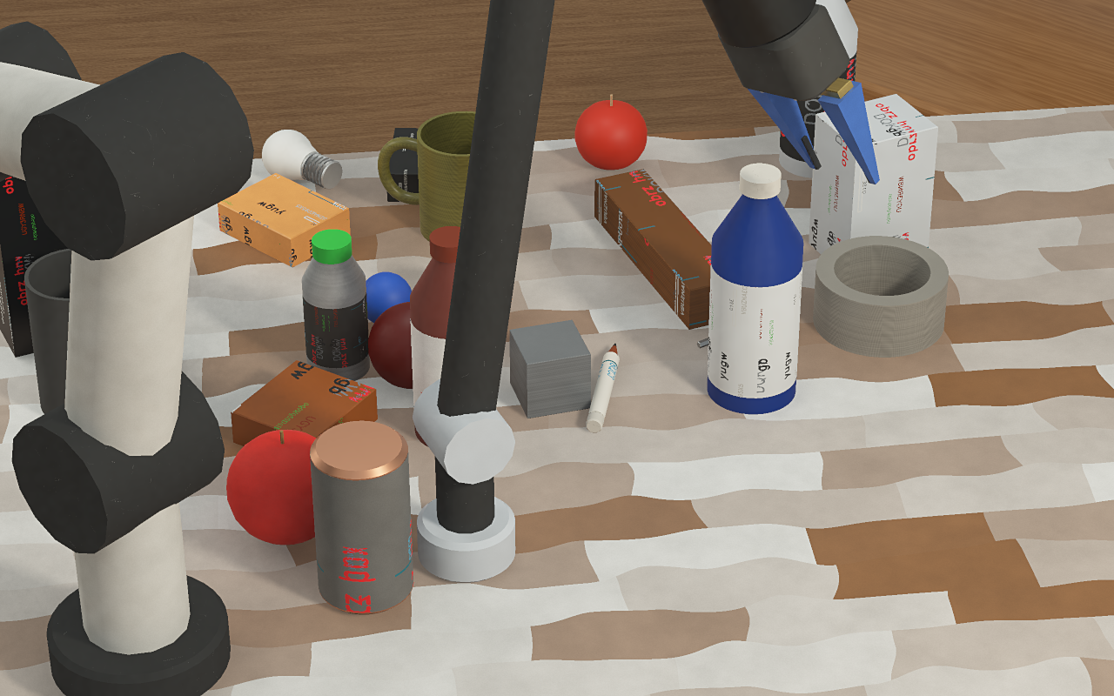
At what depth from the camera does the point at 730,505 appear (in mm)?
2016

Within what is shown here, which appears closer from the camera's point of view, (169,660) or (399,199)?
(169,660)

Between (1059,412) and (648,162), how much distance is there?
48.8 cm

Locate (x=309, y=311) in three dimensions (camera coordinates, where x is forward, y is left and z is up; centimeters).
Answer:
(212.1, 18.8, 2.7)

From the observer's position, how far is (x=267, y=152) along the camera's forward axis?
2.386m

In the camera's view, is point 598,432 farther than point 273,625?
Yes

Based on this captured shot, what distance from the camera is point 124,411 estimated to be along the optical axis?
5.602 ft

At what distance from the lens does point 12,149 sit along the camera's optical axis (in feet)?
5.610

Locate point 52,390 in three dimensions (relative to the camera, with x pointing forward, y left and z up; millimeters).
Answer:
(2089, 378, -32)

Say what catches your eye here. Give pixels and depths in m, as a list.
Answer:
- box (898, 185): 2.245 m

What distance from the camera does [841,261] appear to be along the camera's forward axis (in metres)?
2.216

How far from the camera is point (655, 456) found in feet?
6.782

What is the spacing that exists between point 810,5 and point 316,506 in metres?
0.470

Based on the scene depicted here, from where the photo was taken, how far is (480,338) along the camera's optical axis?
184.9cm

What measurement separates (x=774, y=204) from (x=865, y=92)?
1045mm

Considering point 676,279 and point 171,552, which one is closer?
point 171,552

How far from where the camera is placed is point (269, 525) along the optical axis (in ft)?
6.364

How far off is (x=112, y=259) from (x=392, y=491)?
0.315 metres
